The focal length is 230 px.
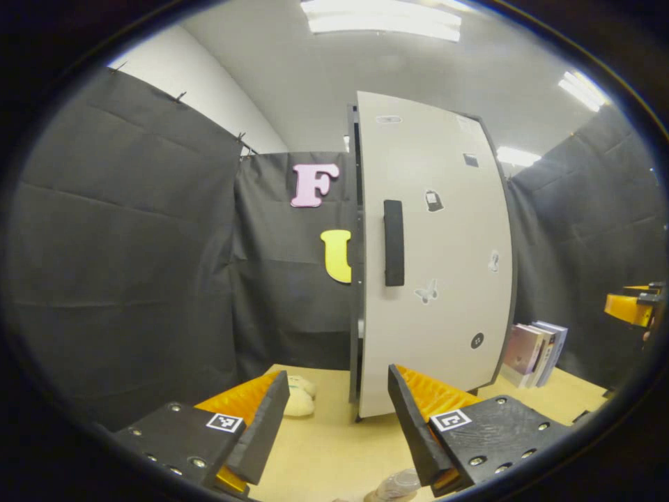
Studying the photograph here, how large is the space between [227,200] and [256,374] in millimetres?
1229

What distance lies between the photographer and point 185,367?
0.718 m

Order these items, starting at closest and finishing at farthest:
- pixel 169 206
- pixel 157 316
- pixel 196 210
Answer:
pixel 157 316 < pixel 169 206 < pixel 196 210

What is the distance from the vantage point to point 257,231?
4.095 feet

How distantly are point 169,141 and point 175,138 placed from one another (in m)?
0.050

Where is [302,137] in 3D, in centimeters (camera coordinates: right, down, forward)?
(-53.2, -220.5, 333.6)

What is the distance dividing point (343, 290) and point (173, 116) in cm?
143.6

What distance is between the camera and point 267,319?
1142 mm

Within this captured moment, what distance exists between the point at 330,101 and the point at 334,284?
271.8 centimetres

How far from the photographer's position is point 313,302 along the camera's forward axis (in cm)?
117.6

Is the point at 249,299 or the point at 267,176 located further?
the point at 267,176

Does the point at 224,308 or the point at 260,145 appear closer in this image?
the point at 224,308

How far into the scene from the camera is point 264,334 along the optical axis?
3.697 feet

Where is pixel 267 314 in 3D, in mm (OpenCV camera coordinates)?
(-372, 401, 1147)

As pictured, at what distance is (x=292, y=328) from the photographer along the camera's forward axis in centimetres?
113.7

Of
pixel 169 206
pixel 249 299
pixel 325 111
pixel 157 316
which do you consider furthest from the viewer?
pixel 325 111

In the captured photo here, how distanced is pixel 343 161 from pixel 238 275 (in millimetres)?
1104

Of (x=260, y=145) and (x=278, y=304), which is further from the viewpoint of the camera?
(x=260, y=145)

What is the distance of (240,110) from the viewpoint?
1.998 m

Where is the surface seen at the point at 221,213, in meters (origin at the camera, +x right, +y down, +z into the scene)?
(-0.667, -0.253, 1.186)

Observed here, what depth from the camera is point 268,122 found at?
2796mm

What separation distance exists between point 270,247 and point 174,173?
0.711 meters

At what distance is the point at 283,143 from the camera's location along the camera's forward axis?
136.60 inches
